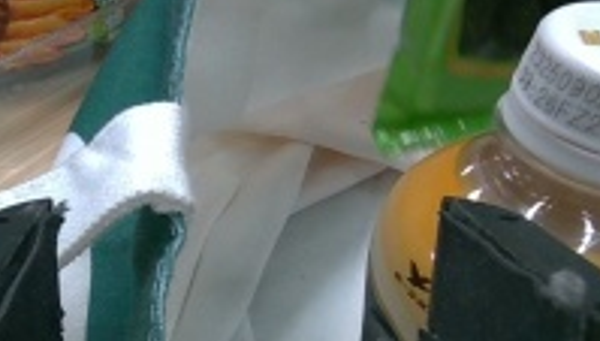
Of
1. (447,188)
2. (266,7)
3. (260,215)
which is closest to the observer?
(447,188)

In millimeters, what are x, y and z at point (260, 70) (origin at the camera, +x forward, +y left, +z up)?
(263, 16, 39)

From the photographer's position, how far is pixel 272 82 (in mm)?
269

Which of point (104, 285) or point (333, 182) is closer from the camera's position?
point (104, 285)

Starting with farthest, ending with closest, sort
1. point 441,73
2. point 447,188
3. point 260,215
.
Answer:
1. point 260,215
2. point 441,73
3. point 447,188

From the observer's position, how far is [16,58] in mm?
287

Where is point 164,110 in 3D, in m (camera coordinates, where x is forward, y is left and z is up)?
(0.119, 0.025, 0.011)

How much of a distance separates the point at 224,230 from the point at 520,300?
0.21 metres

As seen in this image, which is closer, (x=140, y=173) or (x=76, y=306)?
(x=140, y=173)

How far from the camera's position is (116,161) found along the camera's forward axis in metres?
0.11

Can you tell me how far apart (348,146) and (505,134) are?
204mm

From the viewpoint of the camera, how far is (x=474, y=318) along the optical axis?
88 millimetres

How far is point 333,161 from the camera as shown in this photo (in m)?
0.33

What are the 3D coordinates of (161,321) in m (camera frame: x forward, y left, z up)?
(0.098, 0.021, -0.023)

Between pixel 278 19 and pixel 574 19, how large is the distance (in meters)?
0.16

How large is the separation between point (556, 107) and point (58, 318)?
8.2cm

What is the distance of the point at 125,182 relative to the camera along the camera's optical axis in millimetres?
107

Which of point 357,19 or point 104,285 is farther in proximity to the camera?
point 357,19

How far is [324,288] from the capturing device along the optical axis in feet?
0.92

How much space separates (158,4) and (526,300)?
13.3 centimetres

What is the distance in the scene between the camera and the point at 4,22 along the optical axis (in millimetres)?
322

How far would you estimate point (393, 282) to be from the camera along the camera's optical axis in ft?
0.42
